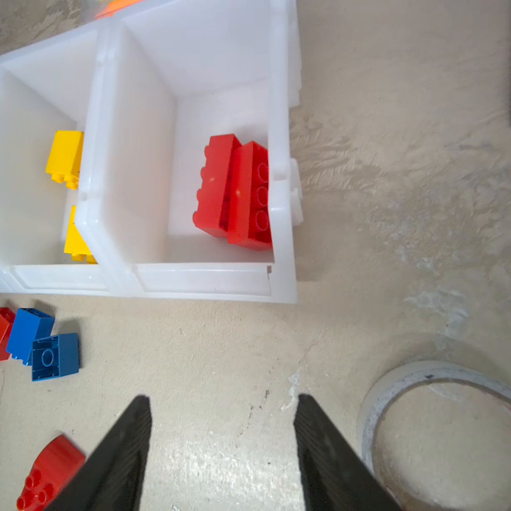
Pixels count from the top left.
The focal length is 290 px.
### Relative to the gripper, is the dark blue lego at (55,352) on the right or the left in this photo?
left

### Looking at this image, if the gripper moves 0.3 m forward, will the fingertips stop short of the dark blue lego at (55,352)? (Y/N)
N

